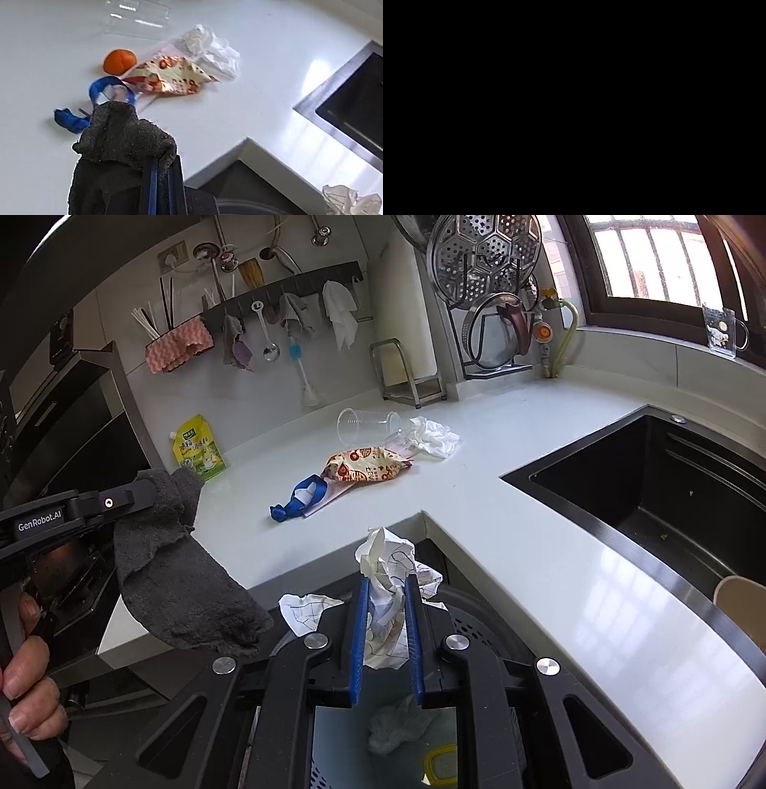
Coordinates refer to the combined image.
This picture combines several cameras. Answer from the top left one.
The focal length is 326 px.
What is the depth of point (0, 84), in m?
0.366
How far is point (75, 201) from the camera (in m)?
0.133
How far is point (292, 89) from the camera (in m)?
0.441
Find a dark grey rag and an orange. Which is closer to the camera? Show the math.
Dark grey rag: pixel (125, 152), depth ≈ 12.7 cm
Orange: pixel (119, 61), depth ≈ 40.2 cm
Comparison: 12.7 < 40.2
Closer: dark grey rag
